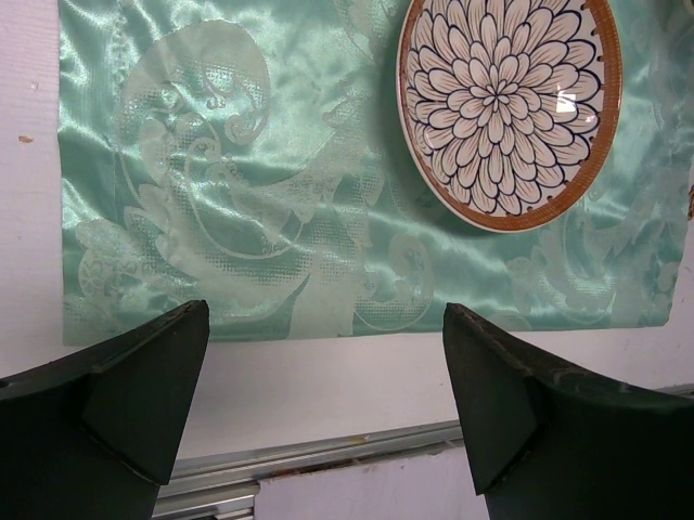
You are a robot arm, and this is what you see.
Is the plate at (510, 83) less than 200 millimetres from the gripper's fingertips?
nope
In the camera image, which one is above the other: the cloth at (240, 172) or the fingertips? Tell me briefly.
In the camera image, the cloth at (240, 172) is above the fingertips.
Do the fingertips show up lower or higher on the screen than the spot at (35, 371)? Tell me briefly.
In the picture, the fingertips appear higher than the spot at (35, 371).
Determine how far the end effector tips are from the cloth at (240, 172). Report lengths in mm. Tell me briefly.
About 154 millimetres from the cloth.
